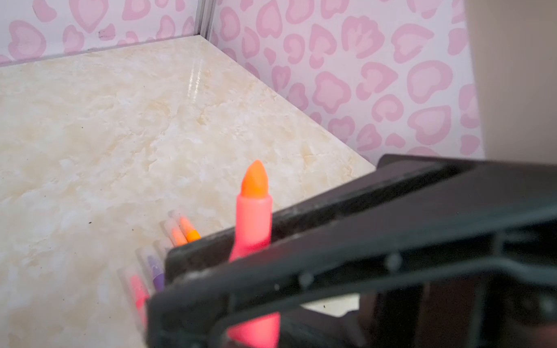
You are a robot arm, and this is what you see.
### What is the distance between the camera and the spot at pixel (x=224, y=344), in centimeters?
Maybe 6 centimeters.

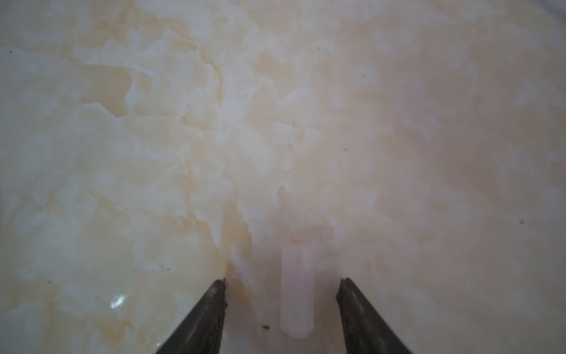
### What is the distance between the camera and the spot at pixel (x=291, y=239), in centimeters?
Maybe 10 centimeters.

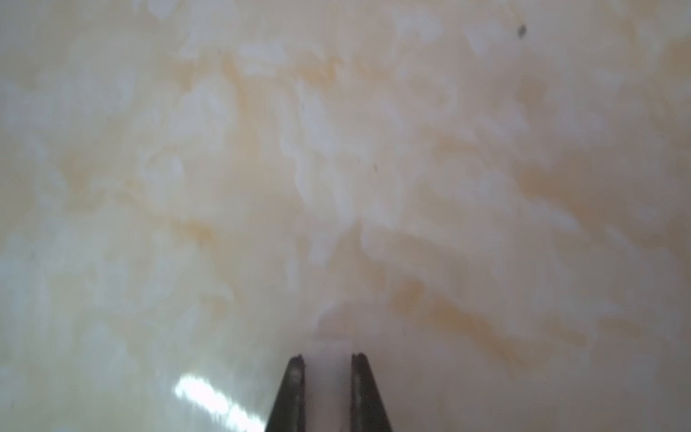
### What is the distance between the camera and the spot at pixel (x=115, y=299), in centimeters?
Maybe 11 centimeters.

